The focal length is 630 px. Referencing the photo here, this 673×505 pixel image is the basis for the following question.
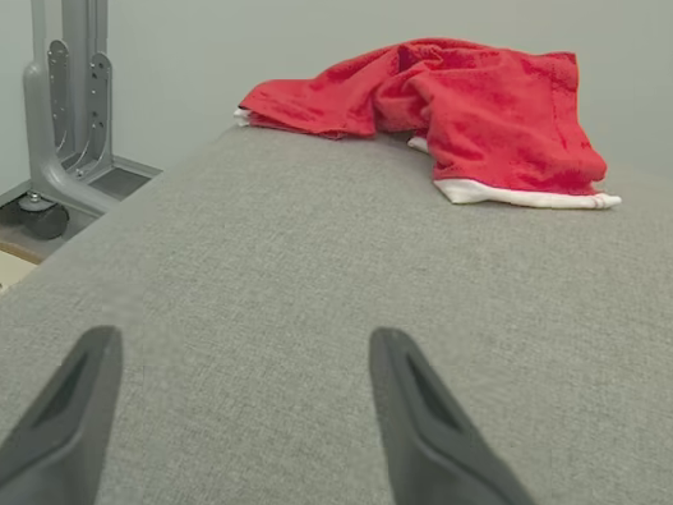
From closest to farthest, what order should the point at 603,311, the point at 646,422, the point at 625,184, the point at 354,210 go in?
the point at 646,422
the point at 603,311
the point at 354,210
the point at 625,184

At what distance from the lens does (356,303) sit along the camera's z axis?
0.988 ft

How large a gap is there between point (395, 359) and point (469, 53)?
428mm

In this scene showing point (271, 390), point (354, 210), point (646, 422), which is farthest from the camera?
point (354, 210)

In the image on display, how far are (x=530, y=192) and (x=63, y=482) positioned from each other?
1.255ft

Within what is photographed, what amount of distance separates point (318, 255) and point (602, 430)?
150mm

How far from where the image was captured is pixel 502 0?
0.797 meters

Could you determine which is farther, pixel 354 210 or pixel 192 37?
pixel 192 37

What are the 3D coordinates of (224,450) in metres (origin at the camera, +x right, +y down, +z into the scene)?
(-0.041, 0.074, 0.223)

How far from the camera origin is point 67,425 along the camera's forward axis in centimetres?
7.5

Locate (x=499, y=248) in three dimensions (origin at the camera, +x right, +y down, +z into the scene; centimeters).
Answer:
(8.8, -0.1, 36.7)

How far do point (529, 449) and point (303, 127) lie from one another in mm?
307

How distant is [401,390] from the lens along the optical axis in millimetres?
91

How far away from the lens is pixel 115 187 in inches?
37.87

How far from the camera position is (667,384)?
0.967 ft

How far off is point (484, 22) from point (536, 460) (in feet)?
2.205

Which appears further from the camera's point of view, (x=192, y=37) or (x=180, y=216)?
(x=192, y=37)

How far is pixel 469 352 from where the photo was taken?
28.8 cm

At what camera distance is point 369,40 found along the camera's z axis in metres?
0.846

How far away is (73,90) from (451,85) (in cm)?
65.0

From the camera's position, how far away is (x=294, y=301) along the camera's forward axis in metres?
0.294

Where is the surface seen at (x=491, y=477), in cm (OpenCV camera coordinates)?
(1.8, 2.7, 7.7)

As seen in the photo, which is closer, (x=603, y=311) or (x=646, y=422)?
(x=646, y=422)
